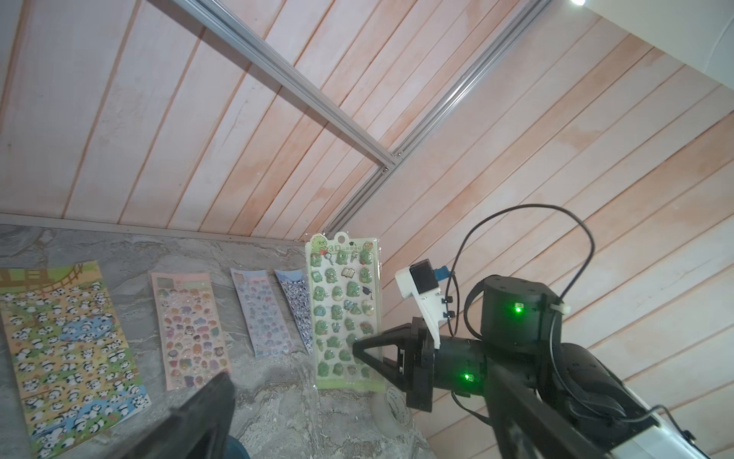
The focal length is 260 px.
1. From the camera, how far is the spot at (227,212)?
59.6cm
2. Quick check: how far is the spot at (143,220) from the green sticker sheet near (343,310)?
44.1cm
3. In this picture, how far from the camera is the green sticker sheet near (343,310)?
32.7cm
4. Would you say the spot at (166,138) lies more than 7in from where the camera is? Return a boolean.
true
